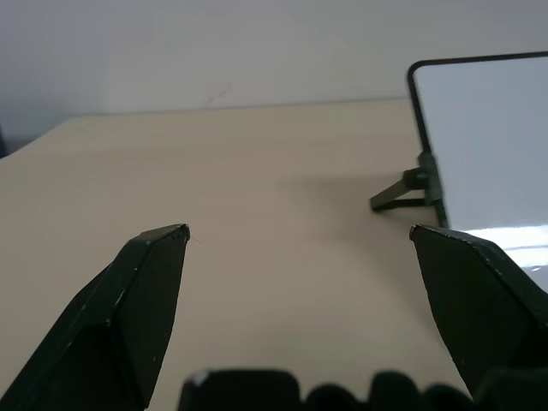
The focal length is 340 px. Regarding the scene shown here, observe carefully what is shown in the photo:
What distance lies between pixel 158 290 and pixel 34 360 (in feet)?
0.09

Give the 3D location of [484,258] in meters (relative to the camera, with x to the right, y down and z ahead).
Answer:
(0.045, 0.011, 0.071)

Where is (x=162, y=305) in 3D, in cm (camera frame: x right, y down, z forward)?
(-2.6, 2.3, 7.9)

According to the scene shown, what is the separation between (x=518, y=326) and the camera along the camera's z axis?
0.06 meters

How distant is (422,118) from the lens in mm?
267

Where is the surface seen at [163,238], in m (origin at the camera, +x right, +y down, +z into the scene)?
(-0.027, 0.007, 0.082)

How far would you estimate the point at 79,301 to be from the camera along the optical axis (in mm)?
62

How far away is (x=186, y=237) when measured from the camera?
10.3cm

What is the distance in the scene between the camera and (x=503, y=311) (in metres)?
0.07

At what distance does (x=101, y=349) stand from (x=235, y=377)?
25 mm

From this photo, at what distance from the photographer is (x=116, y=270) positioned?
6.7cm

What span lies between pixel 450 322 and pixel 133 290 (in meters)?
0.07

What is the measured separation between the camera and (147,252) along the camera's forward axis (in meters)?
0.07

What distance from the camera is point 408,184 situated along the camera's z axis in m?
0.26

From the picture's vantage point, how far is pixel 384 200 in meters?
0.30
